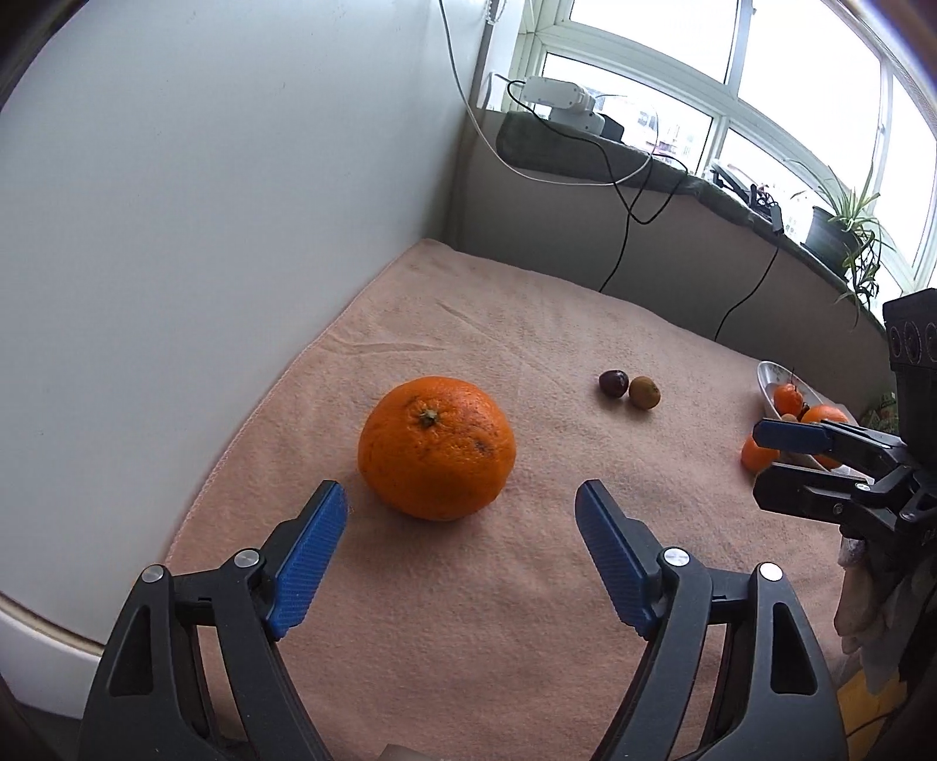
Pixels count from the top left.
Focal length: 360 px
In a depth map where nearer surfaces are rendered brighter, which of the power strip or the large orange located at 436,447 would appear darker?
the power strip
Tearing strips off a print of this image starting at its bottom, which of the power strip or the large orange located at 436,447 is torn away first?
the large orange
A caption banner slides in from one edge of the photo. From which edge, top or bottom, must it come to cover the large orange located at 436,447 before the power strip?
bottom
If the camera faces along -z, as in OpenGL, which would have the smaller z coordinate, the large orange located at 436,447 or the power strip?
the power strip
